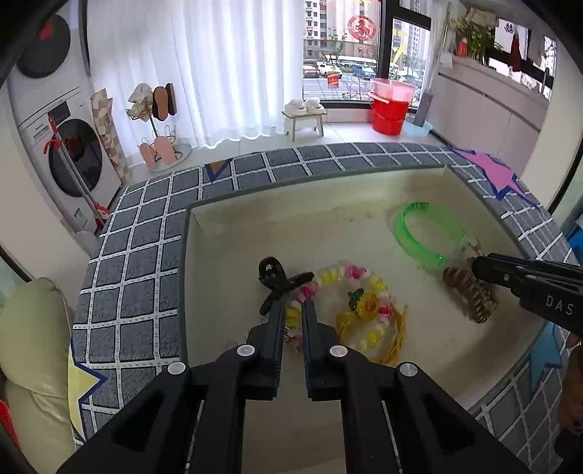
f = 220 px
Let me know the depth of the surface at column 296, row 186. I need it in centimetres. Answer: ~19.0 centimetres
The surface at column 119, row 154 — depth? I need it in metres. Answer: ~1.186 metres
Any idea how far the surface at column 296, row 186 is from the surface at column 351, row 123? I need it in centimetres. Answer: ~187.6 centimetres
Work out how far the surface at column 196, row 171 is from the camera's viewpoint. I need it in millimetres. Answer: ~267 millimetres
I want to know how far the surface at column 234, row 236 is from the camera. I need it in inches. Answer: ~7.5 inches
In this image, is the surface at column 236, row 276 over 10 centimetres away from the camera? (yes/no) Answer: yes
